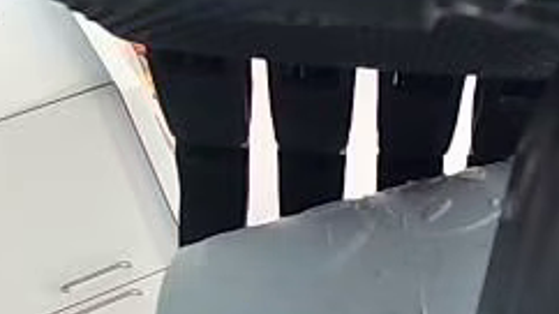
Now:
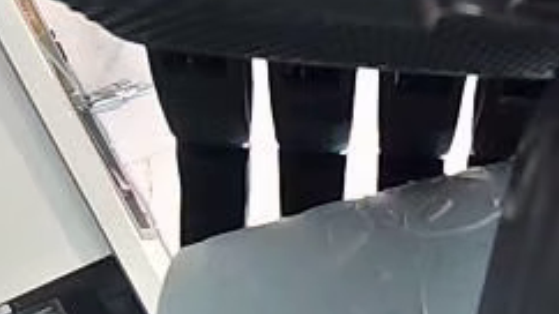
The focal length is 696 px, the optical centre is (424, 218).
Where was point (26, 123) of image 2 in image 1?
out of view
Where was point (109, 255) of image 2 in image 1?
out of view
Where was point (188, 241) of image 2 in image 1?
on the gripper
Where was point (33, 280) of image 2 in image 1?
out of view
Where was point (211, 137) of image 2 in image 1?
on the gripper
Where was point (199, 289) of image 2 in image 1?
on the gripper
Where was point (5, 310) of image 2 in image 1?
out of view
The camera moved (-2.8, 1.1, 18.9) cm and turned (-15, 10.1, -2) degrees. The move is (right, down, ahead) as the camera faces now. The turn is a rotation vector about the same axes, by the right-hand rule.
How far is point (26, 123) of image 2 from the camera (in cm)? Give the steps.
Same point in image 1: out of view, so can't triangulate
Depth ≈ 112.7 cm
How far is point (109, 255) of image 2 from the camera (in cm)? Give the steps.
Same point in image 1: out of view, so can't triangulate
Depth ≈ 116.3 cm
